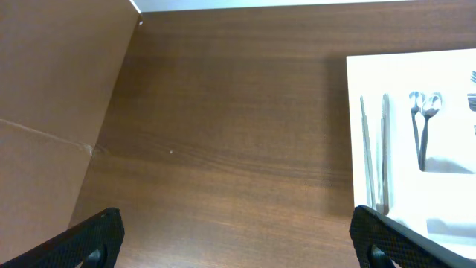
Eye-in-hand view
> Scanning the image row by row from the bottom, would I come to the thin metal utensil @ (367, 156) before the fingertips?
No.
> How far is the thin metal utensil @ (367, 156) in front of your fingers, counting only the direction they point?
Something like 30.7 cm.
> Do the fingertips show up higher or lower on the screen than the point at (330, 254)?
The fingertips are higher in the picture.
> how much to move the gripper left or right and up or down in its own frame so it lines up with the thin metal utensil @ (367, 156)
Move the gripper 23.6 cm to the right and 15.8 cm down.
